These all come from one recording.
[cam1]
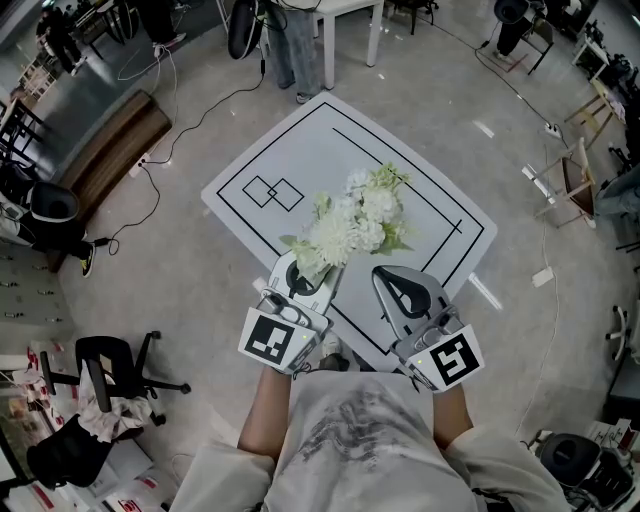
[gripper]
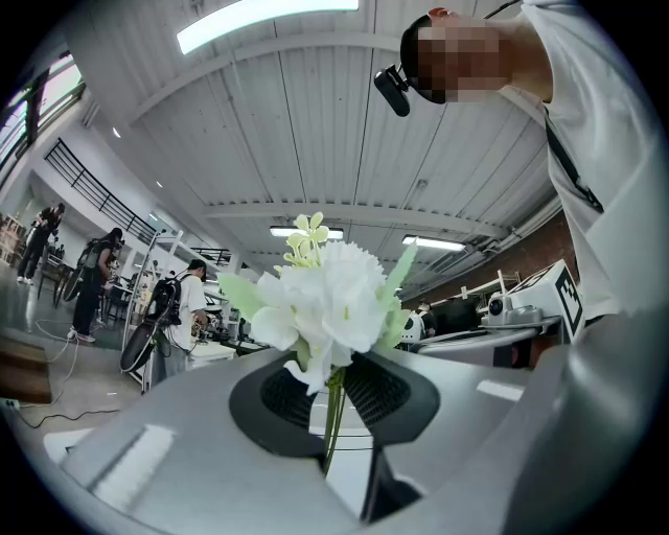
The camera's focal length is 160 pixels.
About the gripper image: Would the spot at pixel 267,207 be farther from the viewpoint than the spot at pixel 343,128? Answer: Yes
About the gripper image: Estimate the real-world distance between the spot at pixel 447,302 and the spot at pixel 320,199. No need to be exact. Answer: About 368cm
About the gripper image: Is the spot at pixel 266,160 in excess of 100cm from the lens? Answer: Yes
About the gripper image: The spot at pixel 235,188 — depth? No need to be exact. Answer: About 209cm
